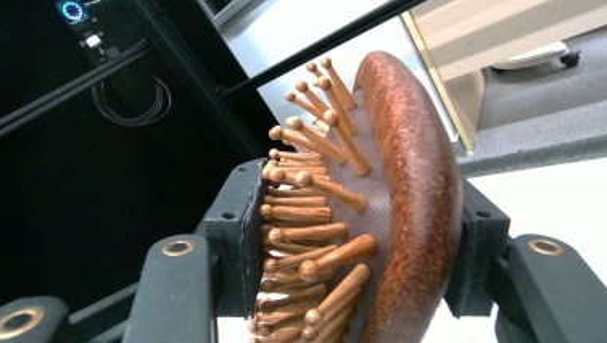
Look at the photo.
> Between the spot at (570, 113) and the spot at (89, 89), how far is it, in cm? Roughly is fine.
168 centimetres.
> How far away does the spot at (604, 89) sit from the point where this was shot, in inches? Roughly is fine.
48 inches.
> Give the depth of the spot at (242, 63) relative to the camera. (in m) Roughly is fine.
1.56 metres.
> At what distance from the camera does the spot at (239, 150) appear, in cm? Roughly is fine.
149 centimetres.
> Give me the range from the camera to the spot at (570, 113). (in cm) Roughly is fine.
122 centimetres.
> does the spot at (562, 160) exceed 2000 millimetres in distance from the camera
No.
